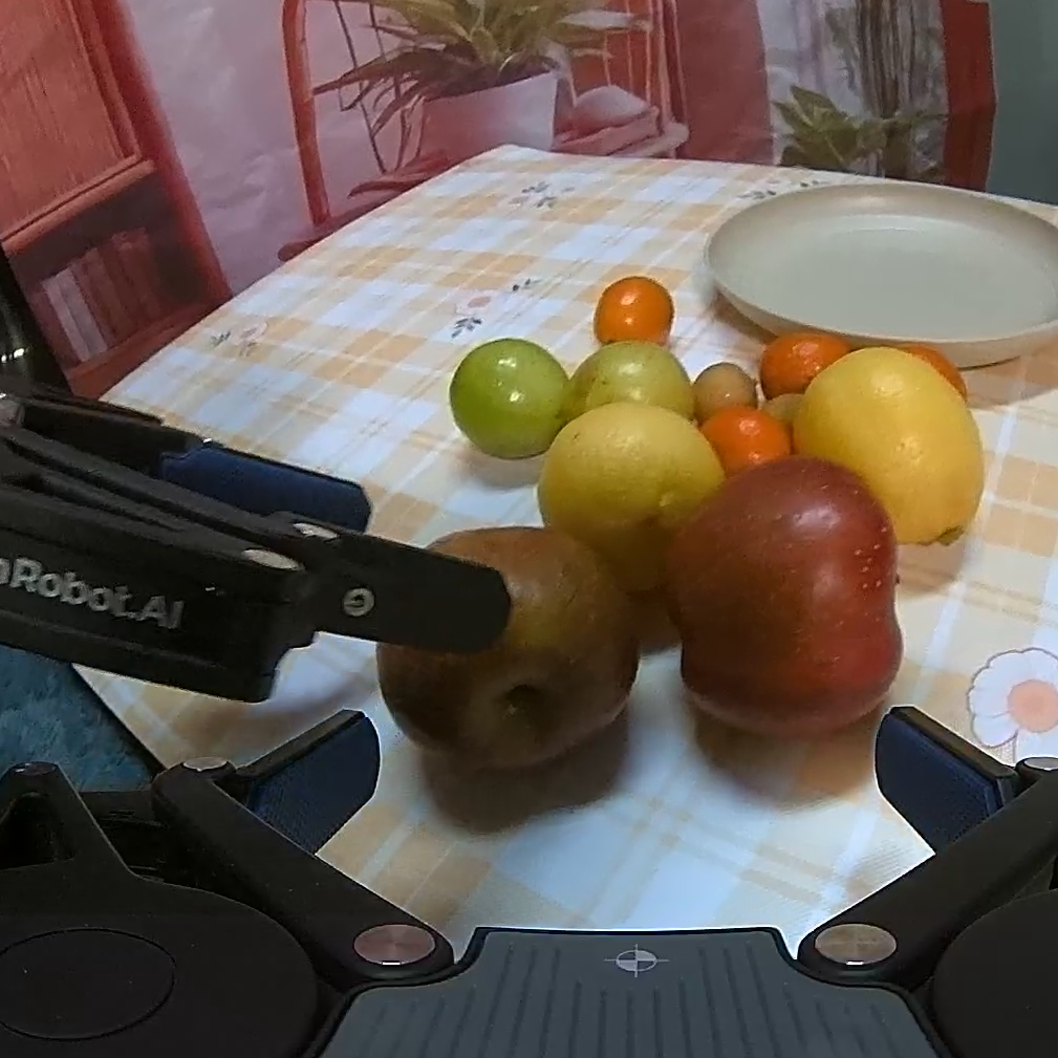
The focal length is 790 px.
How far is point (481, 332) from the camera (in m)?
0.395
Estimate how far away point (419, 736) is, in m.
0.176
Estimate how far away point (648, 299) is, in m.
0.331
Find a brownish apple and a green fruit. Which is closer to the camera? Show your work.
Brownish apple: pixel (548, 686), depth ~ 17.4 cm
Green fruit: pixel (508, 387), depth ~ 28.1 cm
Compare the depths: 17.4 < 28.1
Closer to the camera: brownish apple
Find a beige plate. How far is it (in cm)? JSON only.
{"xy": [968, 274], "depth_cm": 36.0}
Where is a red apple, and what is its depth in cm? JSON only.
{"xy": [781, 567], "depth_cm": 16.7}
